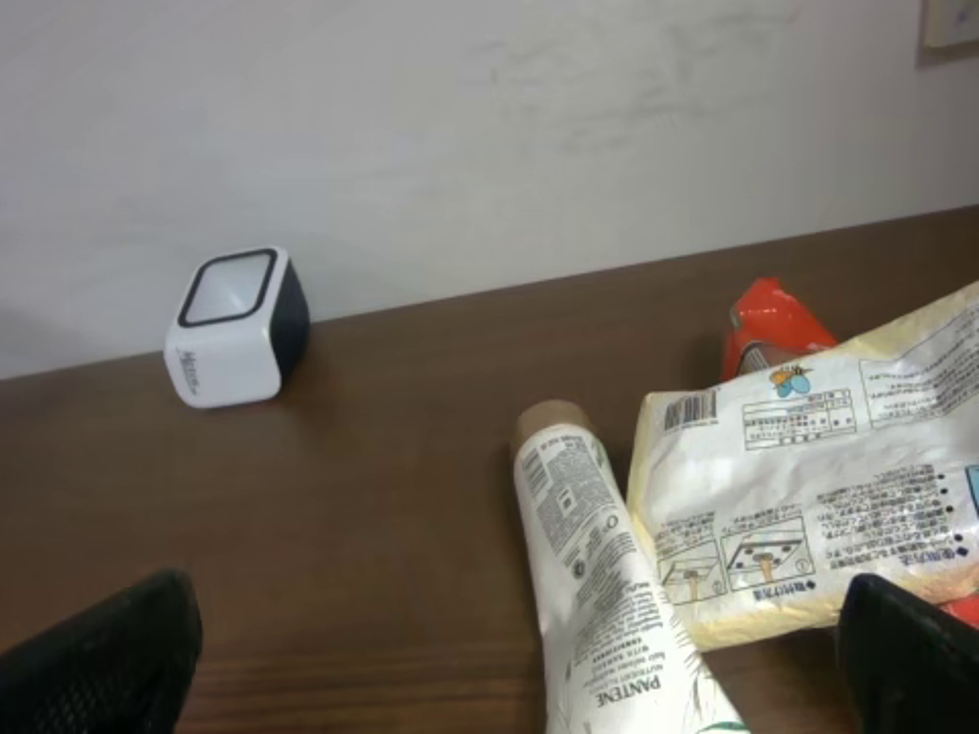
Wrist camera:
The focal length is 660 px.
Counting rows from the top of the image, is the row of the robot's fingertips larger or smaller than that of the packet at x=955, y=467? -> The row number is larger for the robot's fingertips.
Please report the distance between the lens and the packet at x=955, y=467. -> Roughly 20.2cm from the viewpoint.
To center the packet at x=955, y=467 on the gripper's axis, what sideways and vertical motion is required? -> You'd move 13.5cm right and 4.2cm down.
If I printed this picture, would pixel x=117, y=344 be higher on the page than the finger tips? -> Yes.
